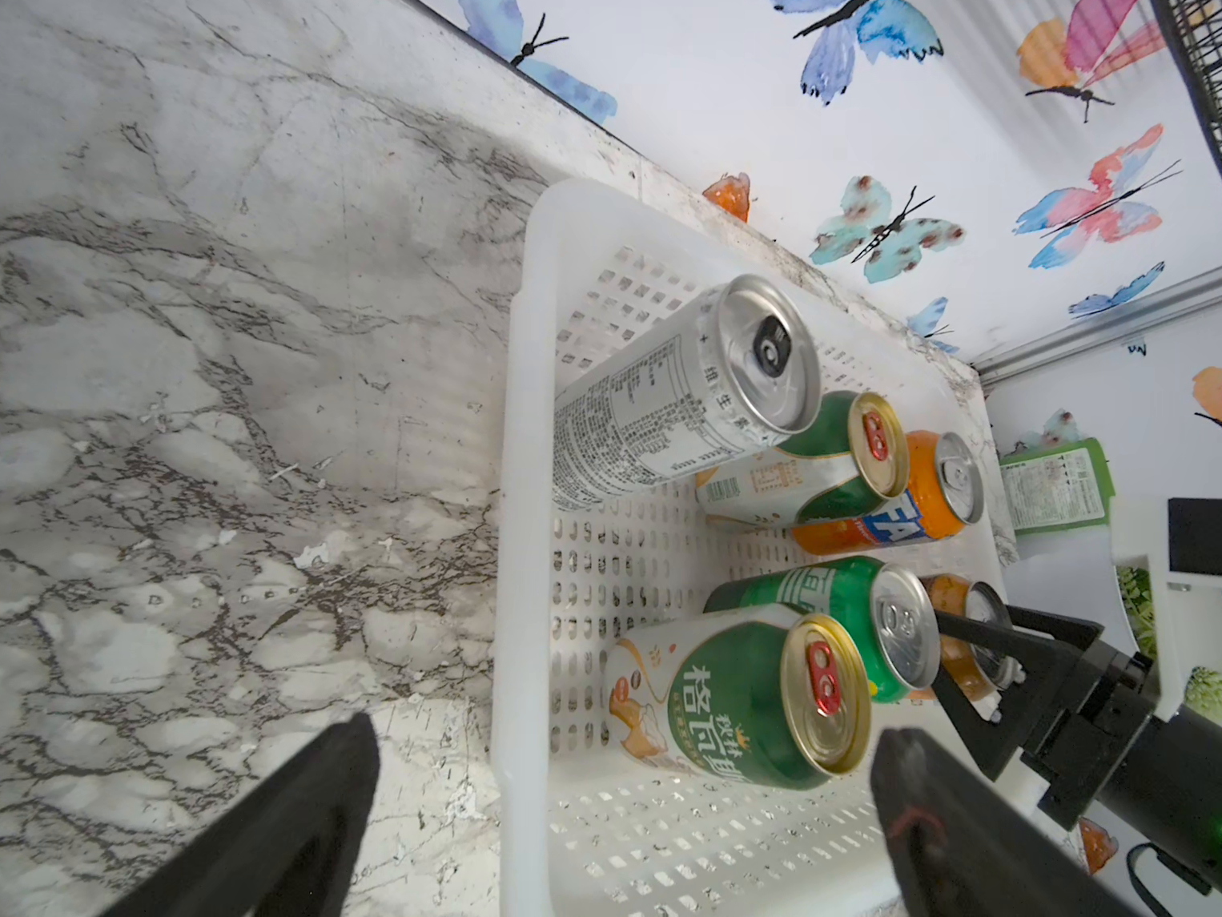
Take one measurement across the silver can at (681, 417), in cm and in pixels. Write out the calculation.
Physical size ≈ 5.1 cm
Edges: (645, 333), (703, 468)
Apparent size = √((703 − 645)² + (468 − 333)²) = 147 px
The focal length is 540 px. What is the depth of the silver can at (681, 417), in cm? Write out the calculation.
Distance from the camera = focal length × physical size ÷ apparent size = 540 × 5.1 ÷ 147 = 18.7 cm
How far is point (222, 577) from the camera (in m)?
0.200
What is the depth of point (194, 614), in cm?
19.3
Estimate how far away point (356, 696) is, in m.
0.215
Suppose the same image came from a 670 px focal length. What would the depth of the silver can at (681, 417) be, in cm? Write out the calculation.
Distance from the camera = focal length × physical size ÷ apparent size = 670 × 5.1 ÷ 147 = 23.2 cm
